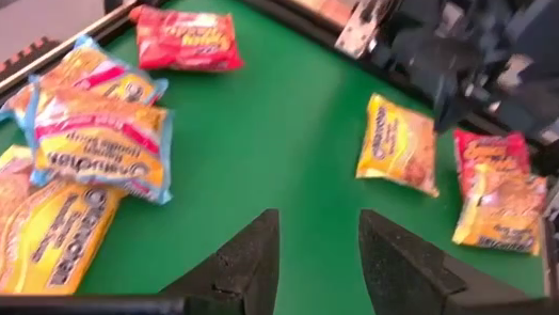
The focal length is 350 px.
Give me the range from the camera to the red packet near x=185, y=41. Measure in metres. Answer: ~0.489 m.
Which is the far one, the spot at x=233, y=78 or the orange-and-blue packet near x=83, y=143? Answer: The spot at x=233, y=78.
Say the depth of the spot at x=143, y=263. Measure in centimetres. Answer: ~35.2 cm.
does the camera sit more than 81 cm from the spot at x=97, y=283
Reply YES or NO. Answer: NO.
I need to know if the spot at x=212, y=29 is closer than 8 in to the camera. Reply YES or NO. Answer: NO.
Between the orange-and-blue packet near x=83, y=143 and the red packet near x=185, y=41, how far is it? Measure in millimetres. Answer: ~223 mm.
